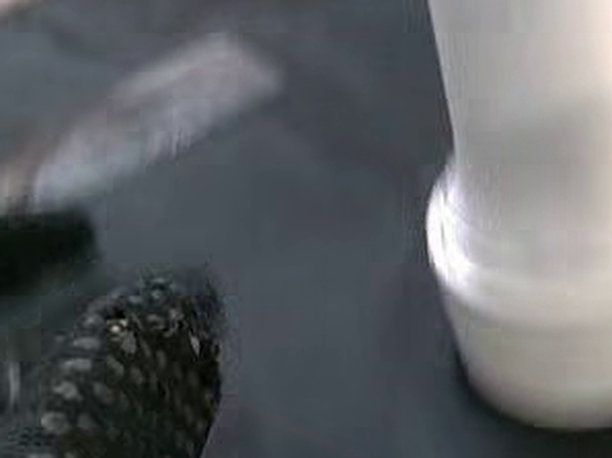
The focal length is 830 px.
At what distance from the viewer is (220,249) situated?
10.42 inches

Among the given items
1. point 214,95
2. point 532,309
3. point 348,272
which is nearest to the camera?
point 532,309

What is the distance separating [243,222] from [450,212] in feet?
0.355

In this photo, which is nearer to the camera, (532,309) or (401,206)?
(532,309)

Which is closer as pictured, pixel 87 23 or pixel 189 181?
pixel 189 181

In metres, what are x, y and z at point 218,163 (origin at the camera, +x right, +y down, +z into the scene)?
(-0.031, -0.023, 0.305)

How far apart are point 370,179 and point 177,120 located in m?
0.095

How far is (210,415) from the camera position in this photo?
0.310 ft

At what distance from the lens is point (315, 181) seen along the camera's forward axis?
0.938ft

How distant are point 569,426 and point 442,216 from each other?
2.27 inches

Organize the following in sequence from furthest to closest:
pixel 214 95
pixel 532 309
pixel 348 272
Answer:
pixel 214 95 > pixel 348 272 > pixel 532 309

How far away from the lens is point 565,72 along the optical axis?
0.446 feet

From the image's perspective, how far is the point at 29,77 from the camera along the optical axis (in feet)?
1.298

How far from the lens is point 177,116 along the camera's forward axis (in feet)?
1.110

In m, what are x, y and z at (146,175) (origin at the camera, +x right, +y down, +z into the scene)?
(-0.057, -0.019, 0.306)

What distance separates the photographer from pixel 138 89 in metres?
0.365

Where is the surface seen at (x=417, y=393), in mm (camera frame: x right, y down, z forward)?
(28, 41, 207)

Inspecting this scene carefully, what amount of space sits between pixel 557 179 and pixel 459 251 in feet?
0.108

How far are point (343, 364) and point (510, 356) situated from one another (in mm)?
52

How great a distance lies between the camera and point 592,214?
154mm

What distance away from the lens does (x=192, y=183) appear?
0.973ft

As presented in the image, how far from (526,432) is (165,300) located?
0.124 metres
